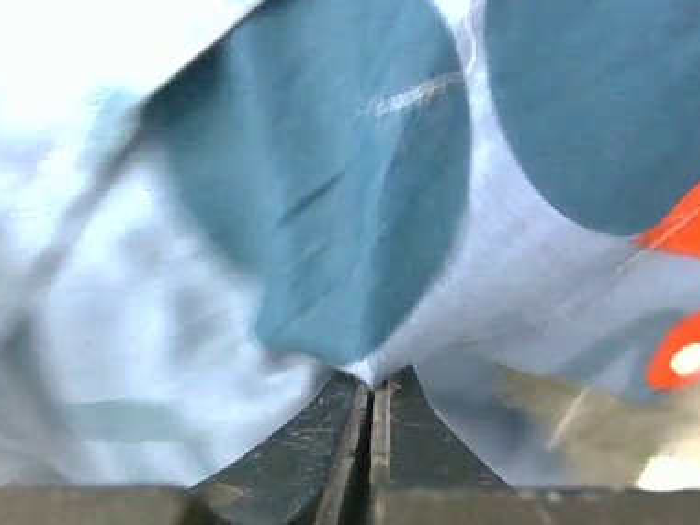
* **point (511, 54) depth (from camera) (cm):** 11.1
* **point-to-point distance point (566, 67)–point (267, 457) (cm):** 7.4
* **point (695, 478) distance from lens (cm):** 23.8
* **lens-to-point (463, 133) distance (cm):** 11.4
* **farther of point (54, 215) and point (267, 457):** point (54, 215)
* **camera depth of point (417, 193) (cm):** 11.4
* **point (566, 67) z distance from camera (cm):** 11.2
